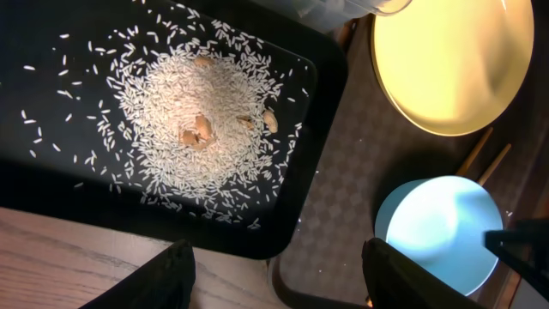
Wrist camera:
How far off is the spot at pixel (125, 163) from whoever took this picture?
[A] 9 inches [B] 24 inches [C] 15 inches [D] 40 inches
A
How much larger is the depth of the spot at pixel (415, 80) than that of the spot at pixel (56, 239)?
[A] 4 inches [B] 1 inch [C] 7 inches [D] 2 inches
D
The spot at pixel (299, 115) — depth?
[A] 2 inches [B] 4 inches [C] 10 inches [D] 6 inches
C
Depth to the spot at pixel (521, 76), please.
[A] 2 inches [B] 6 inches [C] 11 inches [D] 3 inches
C
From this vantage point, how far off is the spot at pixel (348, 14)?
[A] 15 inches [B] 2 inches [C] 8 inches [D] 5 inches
C
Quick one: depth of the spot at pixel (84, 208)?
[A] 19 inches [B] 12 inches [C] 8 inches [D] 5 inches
C
